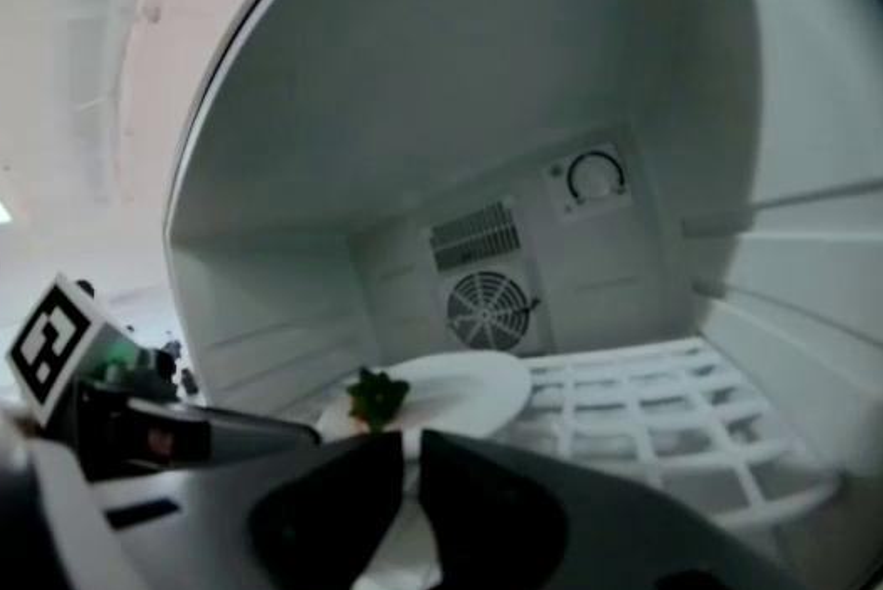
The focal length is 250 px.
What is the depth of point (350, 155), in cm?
15.4
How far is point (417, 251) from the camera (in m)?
0.273
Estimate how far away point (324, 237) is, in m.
0.302
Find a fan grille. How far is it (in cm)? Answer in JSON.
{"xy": [487, 303], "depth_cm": 23.3}
